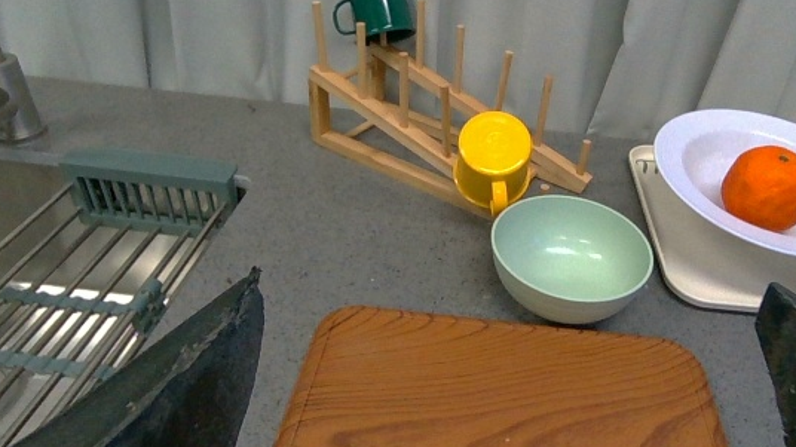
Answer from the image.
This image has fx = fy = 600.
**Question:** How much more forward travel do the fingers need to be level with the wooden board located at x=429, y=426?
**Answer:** 193 mm in the pointing direction.

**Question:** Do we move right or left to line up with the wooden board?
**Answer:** From what I can see, left.

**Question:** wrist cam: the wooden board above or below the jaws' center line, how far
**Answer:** 277 mm down.

